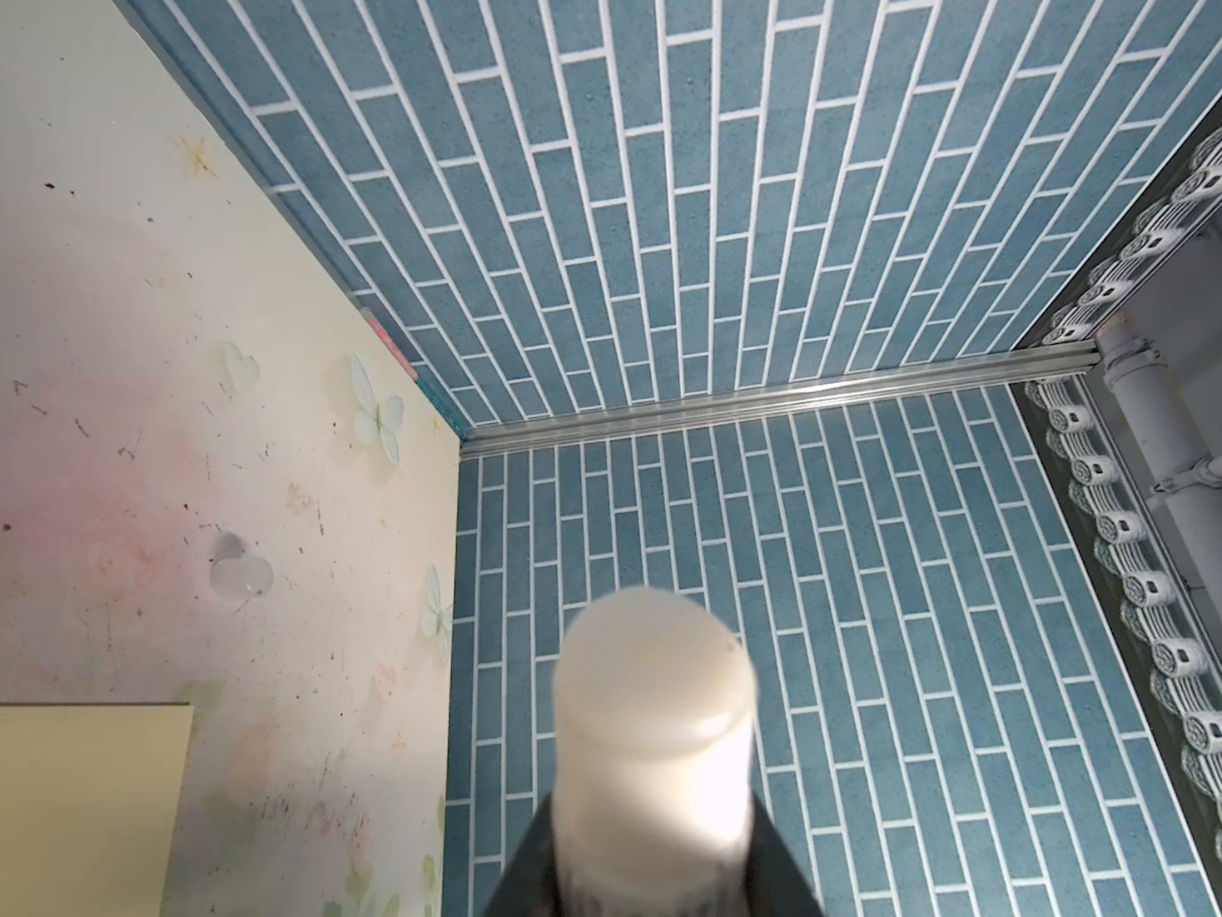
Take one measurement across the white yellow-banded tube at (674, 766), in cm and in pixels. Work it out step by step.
Real size ≈ 2.5 cm
Opposite edges: (558, 764), (749, 768)
Size in pixels = √((749 − 558)² + (768 − 764)²) = 191 px
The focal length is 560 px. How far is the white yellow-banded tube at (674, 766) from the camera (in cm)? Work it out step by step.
Depth = focal length × real size / size in pixels = 560 × 2.5 / 191 = 7.3 cm
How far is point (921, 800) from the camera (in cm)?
65.9
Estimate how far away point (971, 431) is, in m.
0.82
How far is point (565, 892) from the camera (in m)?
0.08
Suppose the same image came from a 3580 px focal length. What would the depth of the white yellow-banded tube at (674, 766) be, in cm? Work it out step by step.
Depth = focal length × real size / size in pixels = 3580 × 2.5 / 191 = 46.9 cm
